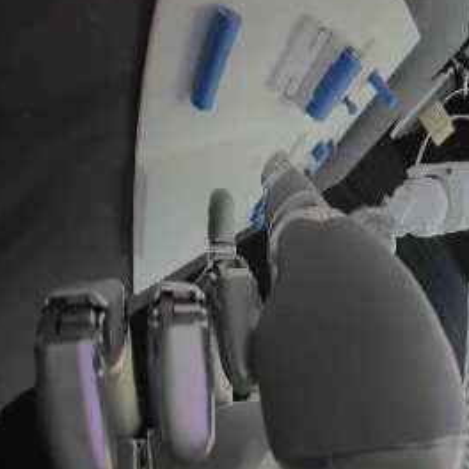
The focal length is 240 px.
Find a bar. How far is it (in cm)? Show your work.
Pixel: (217, 54)
Opposite edges: (197, 107), (229, 9)
Span in pixels = √((229 - 197)² + (107 - 9)²) = 103 px
Real span ≈ 4.9 cm
Depth = focal length · real span / span in pixels = 240 · 4.9 / 103 = 11.4 cm
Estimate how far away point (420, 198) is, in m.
0.374
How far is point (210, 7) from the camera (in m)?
0.097
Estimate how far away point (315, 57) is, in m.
0.163
